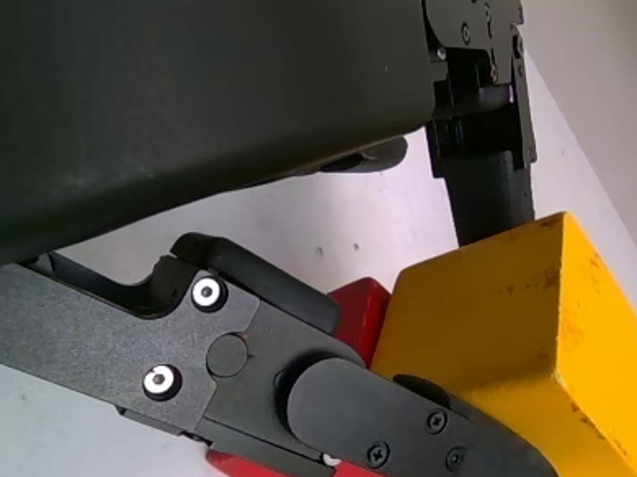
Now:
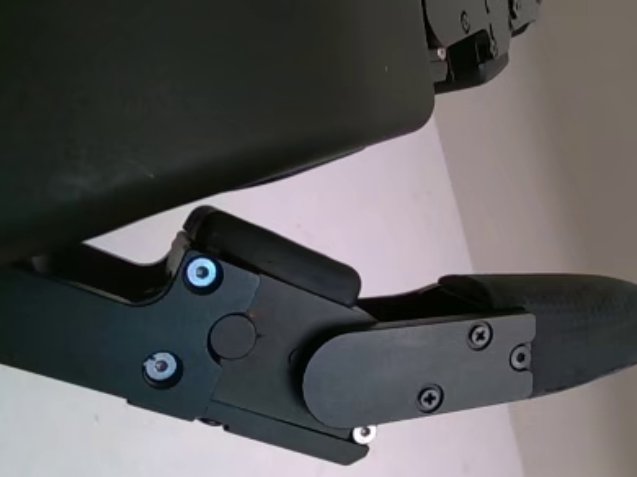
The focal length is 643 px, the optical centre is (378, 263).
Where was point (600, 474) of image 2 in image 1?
out of view
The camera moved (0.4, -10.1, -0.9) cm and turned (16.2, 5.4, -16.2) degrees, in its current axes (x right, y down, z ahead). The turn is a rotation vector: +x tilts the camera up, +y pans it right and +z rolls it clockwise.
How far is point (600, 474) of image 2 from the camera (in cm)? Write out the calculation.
In image 1: out of view, so can't triangulate
Estimated depth ≈ 51.9 cm
